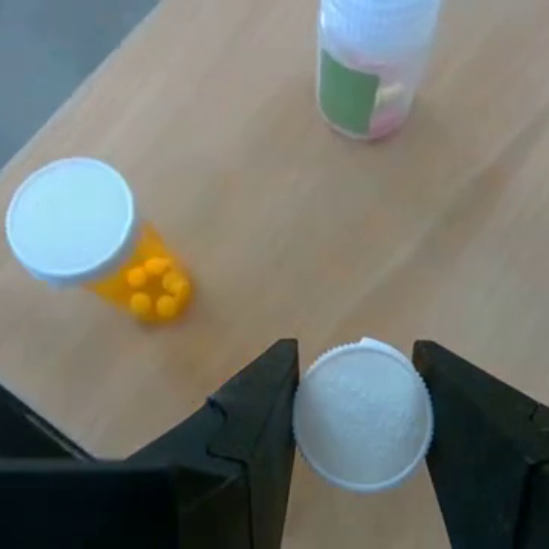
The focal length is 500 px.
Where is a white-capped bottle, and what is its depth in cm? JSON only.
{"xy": [362, 415], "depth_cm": 8.8}
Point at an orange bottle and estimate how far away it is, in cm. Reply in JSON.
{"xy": [80, 235], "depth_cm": 9.6}
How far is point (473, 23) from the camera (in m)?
0.182
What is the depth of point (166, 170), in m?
0.166
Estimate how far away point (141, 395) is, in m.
0.148
